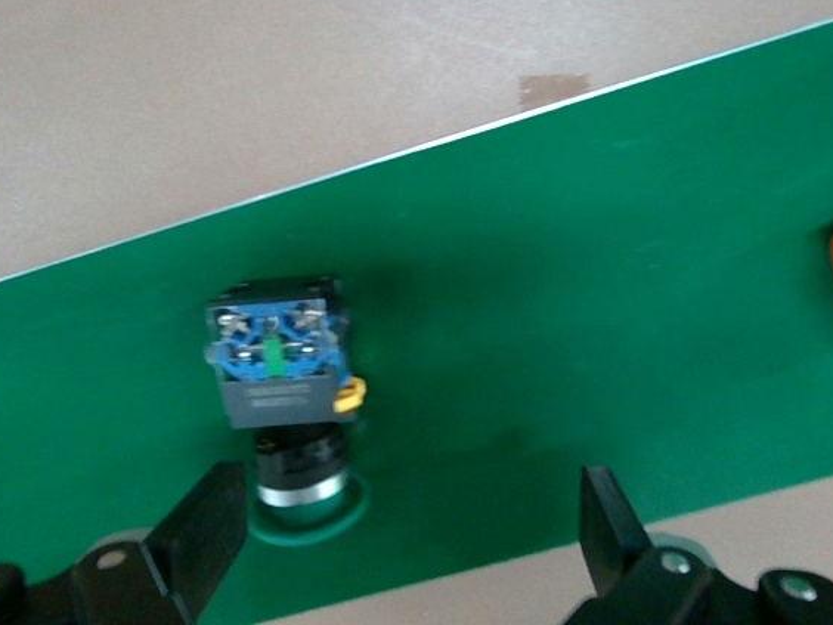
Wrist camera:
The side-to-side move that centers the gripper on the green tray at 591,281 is 5.5 cm right.
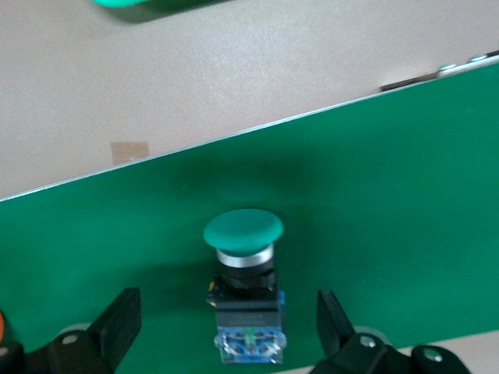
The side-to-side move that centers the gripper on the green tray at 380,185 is 7.8 cm right.
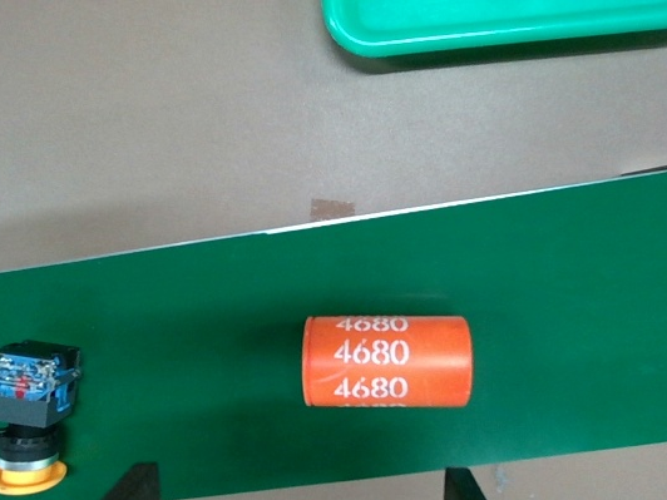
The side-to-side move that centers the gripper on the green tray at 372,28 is 3.4 cm right.
